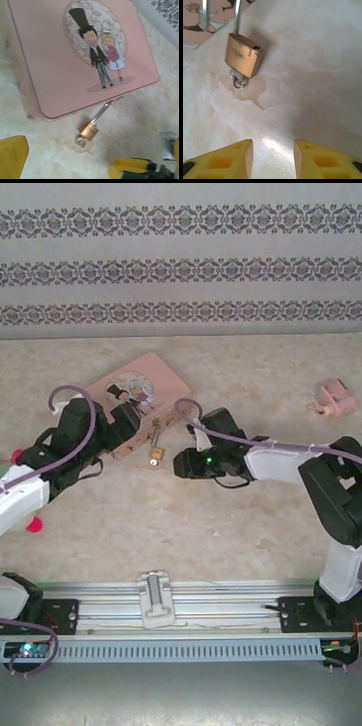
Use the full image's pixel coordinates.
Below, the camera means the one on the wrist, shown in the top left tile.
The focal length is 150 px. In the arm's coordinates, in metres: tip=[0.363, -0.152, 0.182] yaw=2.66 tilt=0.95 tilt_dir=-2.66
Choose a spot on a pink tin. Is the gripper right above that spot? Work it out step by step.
Pink tin: pixel (57, 55)
Where the gripper would land: (31, 137)
Gap right in the image ≈ -0.004 m
Gap up in the image ≈ 0.097 m
Image right, in the arm's axes = (cos(yaw), sin(yaw)) = (cos(2.66), sin(2.66)) = (-0.886, 0.463)
Image up, in the arm's axes = (-sin(yaw), cos(yaw)) = (-0.463, -0.886)
Move = gap right × image right + gap up × image up = -0.004 × (-0.886, 0.463) + 0.097 × (-0.463, -0.886) = (-0.041, -0.088) m
Goal = tip + move = (0.363, -0.152) + (-0.041, -0.088) = (0.322, -0.240) m
Length of the move = √((-0.041)² + (-0.088)²) = 0.097 m
Lined up (within 0.02 m)? 0.097 ≥ 0.02, so no
